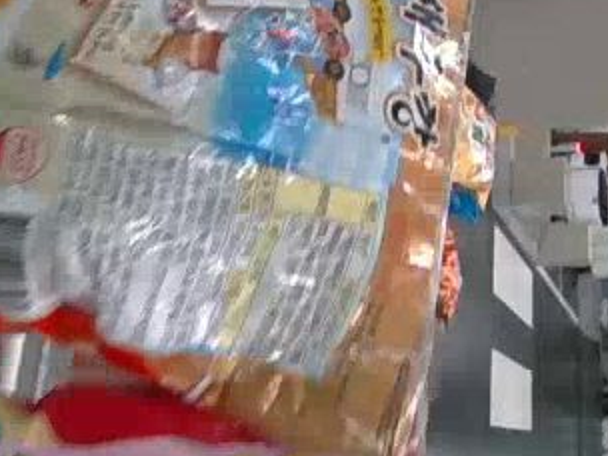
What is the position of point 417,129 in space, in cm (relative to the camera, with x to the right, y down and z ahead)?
(3.1, -2.8, 21.7)

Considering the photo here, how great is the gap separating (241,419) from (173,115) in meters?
0.084

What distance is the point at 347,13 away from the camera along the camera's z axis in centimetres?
22.4

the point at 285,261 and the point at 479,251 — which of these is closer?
the point at 285,261

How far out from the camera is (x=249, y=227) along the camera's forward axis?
0.207 meters

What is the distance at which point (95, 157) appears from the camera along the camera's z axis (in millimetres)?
203

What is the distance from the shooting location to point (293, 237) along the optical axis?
0.685 feet

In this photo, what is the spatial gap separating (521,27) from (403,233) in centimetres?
155.9

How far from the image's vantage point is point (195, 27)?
21.4cm

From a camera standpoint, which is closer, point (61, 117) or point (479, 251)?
point (61, 117)

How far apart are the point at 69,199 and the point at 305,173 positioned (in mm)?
61

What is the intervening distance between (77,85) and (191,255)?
0.055m

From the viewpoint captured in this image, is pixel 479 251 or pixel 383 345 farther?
pixel 479 251

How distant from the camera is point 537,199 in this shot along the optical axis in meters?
6.408

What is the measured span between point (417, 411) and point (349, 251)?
47mm

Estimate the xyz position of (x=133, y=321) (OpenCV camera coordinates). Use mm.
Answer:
(-43, 23, 204)

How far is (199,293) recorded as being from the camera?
20.6 centimetres

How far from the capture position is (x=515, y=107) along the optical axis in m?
2.022

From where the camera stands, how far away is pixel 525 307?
6.889 metres

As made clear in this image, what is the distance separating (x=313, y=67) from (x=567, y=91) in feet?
6.037

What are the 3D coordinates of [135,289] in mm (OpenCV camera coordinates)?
(-43, 15, 203)
